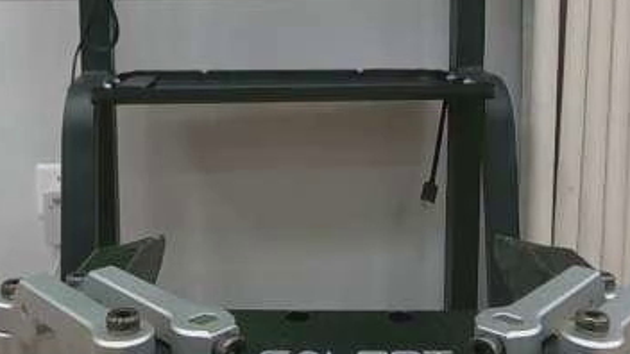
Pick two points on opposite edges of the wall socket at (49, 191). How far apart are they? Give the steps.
Physical size ≈ 12.8 cm
Opposite edges: (49, 163), (49, 244)
Apparent size = 244 - 163 = 81 px
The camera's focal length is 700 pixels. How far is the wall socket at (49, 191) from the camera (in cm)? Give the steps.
Distance = focal length · physical size / apparent size = 700 · 12.8 / 81 = 110.6 cm
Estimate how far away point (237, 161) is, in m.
1.107
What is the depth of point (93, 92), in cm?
85.2
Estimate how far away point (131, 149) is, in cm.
109.5
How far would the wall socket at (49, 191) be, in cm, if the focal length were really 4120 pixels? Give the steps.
Distance = focal length · physical size / apparent size = 4120 · 12.8 / 81 = 651.1 cm
